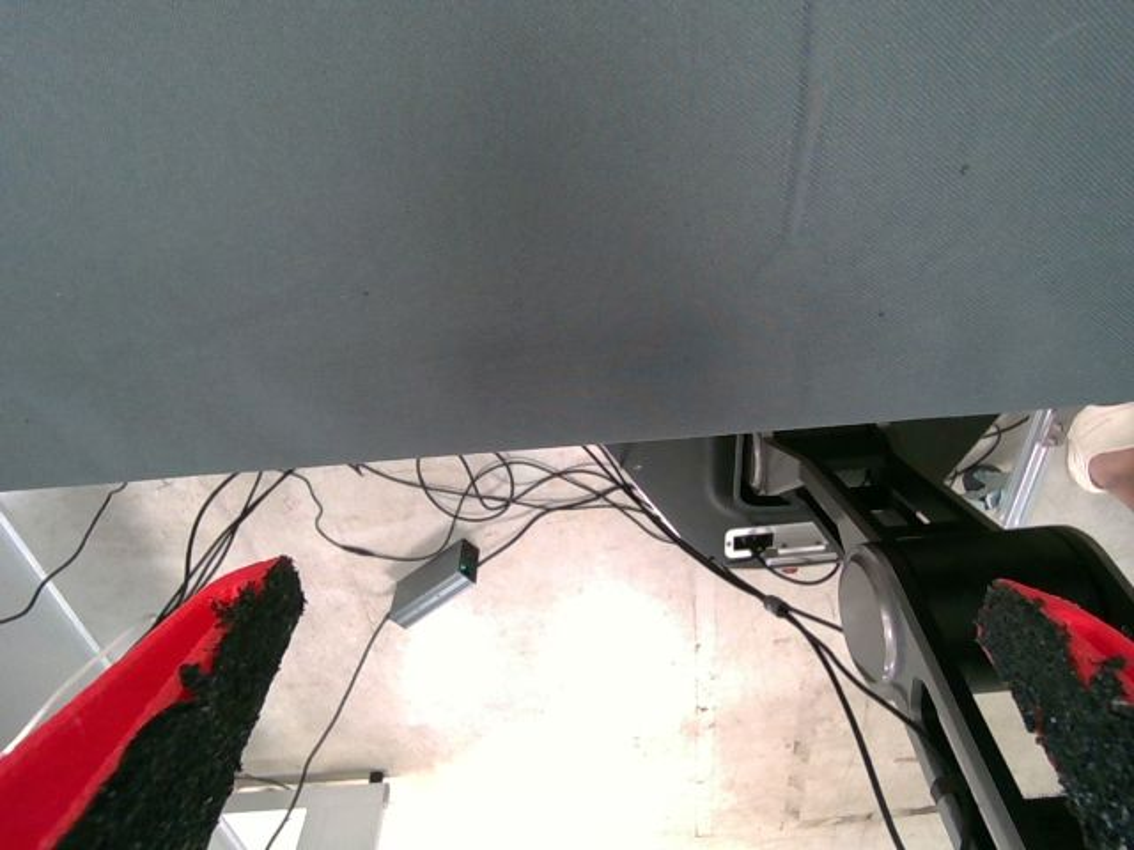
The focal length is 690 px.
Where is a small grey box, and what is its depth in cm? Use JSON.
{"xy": [434, 583], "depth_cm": 140.2}
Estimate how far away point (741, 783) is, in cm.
197.3
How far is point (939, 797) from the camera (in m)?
0.460
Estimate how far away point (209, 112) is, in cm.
17.6
